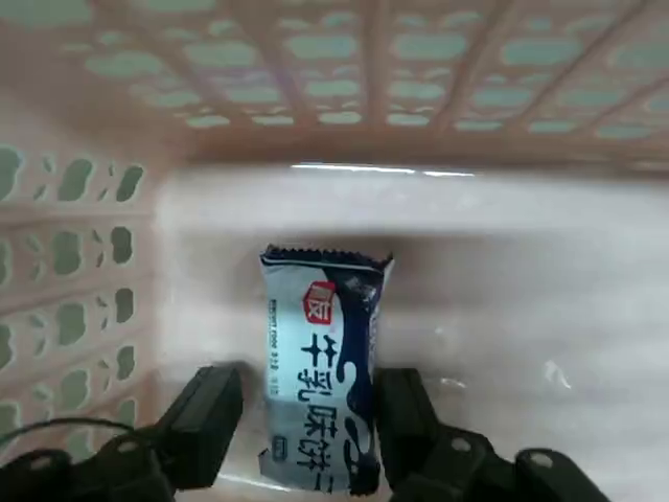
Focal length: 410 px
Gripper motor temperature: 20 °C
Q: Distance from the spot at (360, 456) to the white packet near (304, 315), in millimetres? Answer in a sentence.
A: It comes to 55 mm.
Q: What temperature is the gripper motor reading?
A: The gripper motor is reading 20 °C.
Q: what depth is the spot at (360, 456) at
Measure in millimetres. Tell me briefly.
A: Close to 144 mm.
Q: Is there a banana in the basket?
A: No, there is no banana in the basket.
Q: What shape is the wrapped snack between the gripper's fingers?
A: It is a long, narrow rectangle.
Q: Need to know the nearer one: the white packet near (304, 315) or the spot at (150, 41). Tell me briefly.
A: Should be the spot at (150, 41).
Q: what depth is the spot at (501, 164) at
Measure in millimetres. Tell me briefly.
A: Roughly 149 mm from the viewpoint.
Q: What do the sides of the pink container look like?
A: They are covered in rows of cut-out holes, with rounded larger openings and smaller ones between them.
